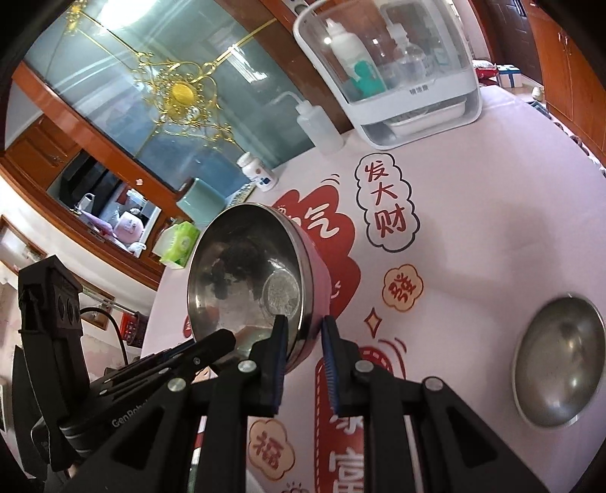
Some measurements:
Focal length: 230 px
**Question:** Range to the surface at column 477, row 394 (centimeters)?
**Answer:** 14.4

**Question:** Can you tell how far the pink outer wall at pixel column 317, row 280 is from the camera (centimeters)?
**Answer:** 11.7

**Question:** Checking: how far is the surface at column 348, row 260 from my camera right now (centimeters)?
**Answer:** 31.1

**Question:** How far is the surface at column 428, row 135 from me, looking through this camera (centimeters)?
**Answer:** 32.7

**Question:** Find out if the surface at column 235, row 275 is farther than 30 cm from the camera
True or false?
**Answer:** false

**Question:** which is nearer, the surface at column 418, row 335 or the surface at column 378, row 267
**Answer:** surface at column 418, row 335

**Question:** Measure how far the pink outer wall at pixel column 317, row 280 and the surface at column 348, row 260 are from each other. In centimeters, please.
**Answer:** 20.1

